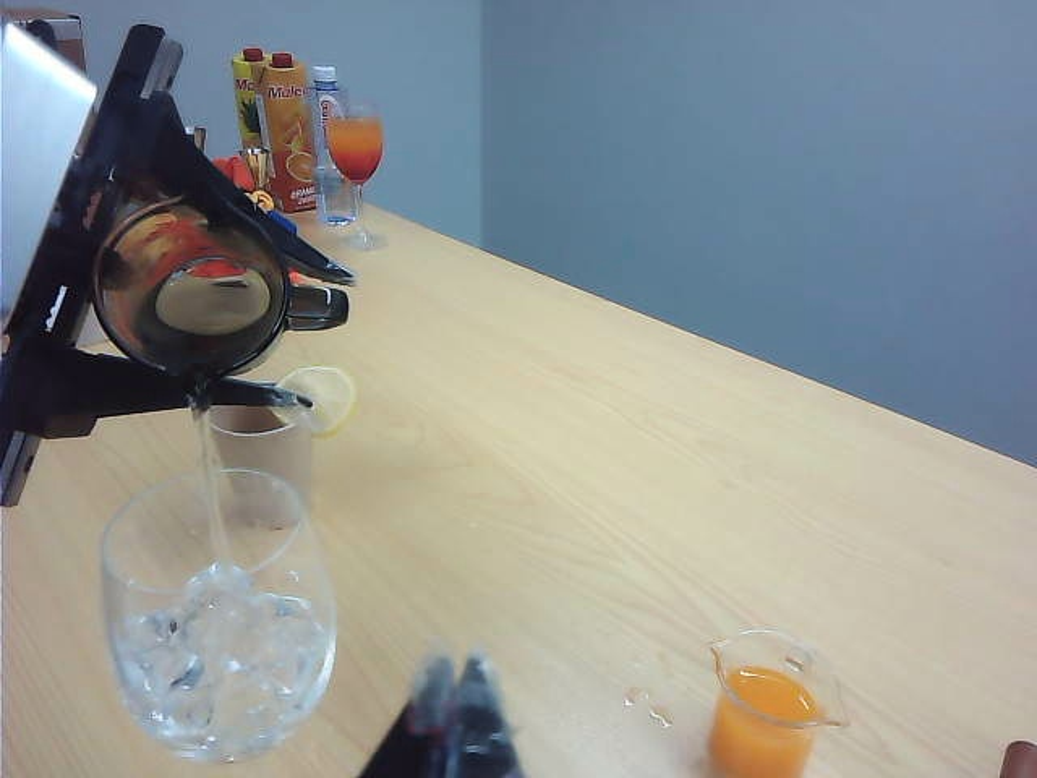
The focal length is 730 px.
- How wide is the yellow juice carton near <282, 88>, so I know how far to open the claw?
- Around 75 millimetres
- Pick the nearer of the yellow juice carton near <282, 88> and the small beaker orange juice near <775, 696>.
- The small beaker orange juice
